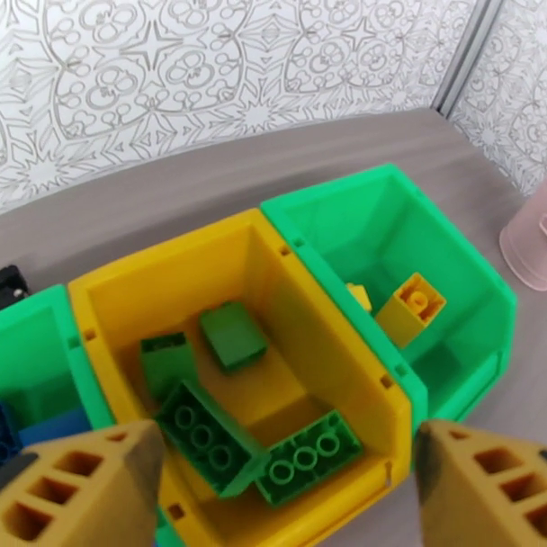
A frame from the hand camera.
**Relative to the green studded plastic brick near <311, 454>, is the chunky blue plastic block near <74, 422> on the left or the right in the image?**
left

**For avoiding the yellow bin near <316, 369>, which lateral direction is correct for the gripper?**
left

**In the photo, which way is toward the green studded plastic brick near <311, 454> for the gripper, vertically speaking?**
down

